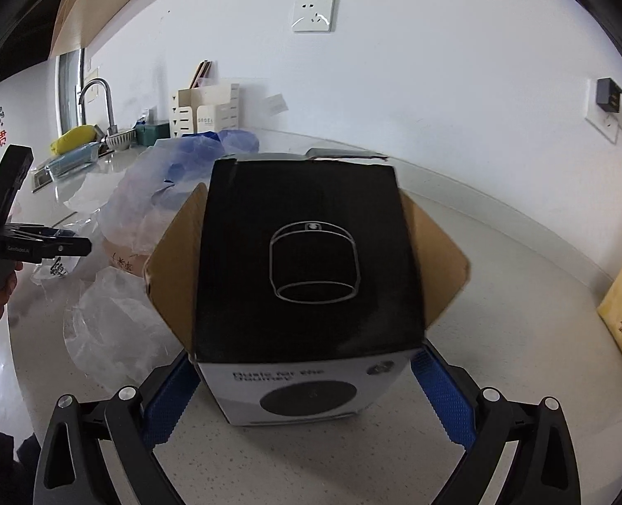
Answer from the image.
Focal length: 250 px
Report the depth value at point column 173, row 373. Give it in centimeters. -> 7.7 cm
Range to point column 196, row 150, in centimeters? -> 23.6 cm
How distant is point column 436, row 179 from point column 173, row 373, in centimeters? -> 47.7 cm
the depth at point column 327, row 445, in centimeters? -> 11.4 cm
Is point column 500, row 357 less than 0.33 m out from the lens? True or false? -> true
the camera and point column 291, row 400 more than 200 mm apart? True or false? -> false
